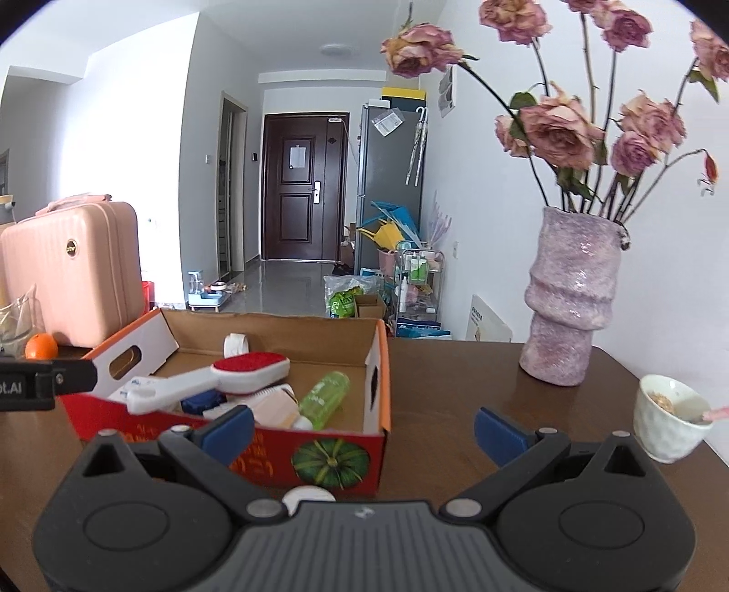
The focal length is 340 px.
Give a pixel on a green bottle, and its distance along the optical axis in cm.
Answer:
(326,399), 33.1 cm

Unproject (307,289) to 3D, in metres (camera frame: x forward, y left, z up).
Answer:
(3.421, 0.600, 0.398)

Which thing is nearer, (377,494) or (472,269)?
(377,494)

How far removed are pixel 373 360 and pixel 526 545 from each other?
0.356 metres

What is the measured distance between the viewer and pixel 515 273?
3.362 ft

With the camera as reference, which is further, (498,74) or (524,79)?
(498,74)

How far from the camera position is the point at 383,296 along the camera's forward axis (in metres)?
2.528

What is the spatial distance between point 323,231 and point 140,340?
4338 millimetres

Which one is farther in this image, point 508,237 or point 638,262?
point 508,237

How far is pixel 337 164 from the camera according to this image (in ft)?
13.580

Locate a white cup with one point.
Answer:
(670, 417)

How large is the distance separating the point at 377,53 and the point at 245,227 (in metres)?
2.623

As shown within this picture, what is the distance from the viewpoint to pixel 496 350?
1.735 ft

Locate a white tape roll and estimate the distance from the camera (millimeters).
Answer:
[235,345], 404 millimeters

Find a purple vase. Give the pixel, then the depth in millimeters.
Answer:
(570,301), 374 millimeters

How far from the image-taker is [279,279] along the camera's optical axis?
374.2cm

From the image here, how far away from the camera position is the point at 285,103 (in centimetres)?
376.0

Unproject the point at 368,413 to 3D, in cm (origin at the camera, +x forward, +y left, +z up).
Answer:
(32.7, -0.2, -8.3)

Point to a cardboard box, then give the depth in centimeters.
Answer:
(337, 460), 23.3 centimeters

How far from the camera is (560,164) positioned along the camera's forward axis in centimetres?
24.1

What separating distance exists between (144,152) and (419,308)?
2.504 m

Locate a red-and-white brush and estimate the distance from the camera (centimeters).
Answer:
(219,380), 29.8 centimeters

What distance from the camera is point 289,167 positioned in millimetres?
4136
